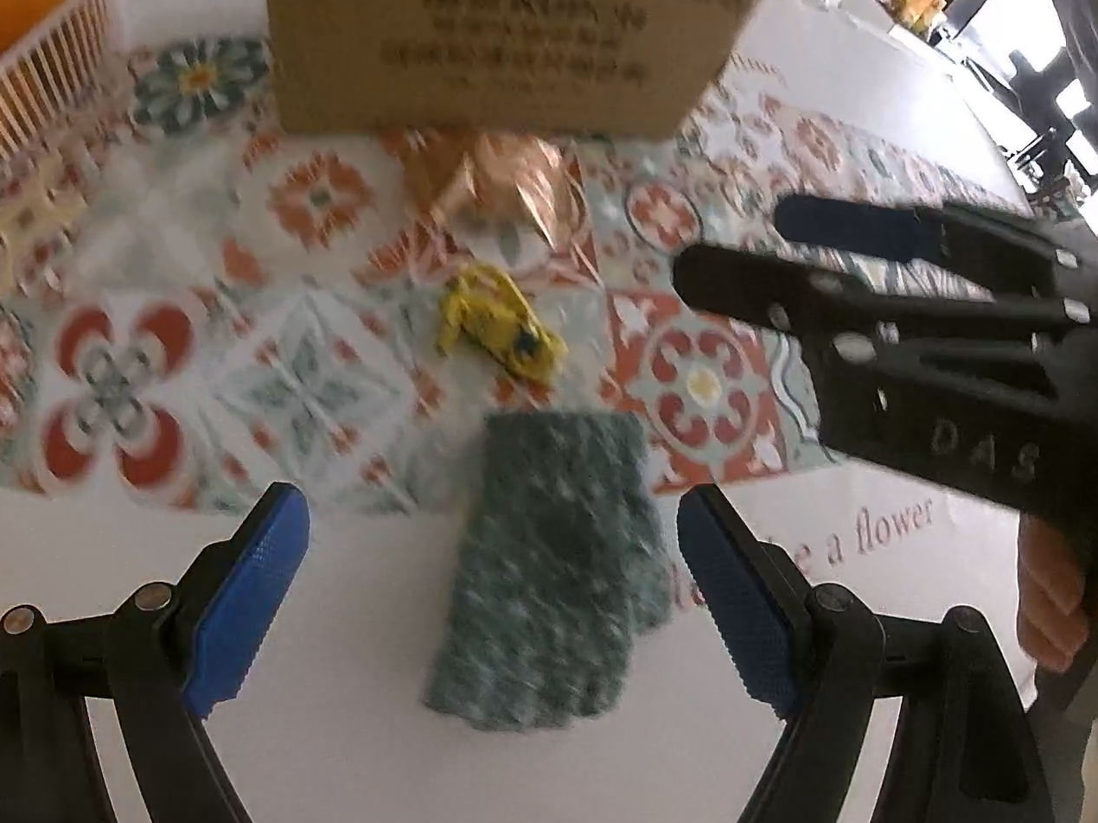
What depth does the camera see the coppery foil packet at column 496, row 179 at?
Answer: Roughly 22.9 cm from the viewpoint.
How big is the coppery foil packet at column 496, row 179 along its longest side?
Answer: 8.9 cm, roughly.
